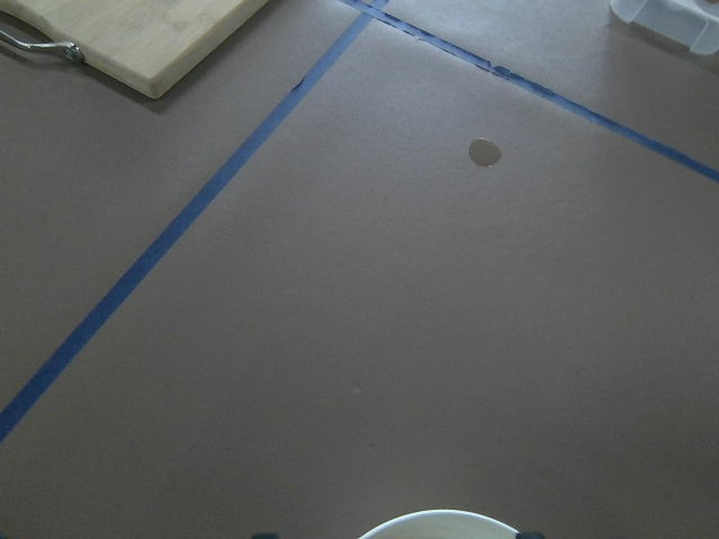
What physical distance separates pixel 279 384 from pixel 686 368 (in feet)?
0.75

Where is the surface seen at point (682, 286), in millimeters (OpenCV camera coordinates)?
(199, 9, 321)

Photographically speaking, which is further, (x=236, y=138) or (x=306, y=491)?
(x=236, y=138)

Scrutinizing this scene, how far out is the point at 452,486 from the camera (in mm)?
256

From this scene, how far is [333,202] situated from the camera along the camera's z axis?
1.057ft

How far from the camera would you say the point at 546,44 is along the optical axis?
0.41m

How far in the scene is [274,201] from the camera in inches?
12.53

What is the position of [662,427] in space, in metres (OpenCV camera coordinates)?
(0.162, 0.083, 0.280)

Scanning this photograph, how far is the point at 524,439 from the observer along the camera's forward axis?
10.62 inches

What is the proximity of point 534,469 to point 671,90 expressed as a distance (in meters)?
0.32

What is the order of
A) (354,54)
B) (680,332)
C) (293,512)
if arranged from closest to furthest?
(293,512)
(680,332)
(354,54)

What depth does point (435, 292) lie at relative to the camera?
302 millimetres

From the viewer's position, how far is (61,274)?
11.12 inches

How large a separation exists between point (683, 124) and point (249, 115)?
31.5 cm

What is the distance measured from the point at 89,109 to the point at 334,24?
0.18m

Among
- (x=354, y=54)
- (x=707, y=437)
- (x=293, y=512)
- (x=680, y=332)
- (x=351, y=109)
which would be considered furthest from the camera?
(x=354, y=54)

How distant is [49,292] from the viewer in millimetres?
277

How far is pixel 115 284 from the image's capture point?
0.28 meters

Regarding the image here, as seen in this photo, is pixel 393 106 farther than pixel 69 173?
Yes

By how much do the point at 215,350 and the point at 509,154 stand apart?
22.9 centimetres

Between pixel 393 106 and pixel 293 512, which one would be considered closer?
pixel 293 512

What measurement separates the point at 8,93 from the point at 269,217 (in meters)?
0.19

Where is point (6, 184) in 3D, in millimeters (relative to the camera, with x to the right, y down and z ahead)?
(-206, -51, 303)
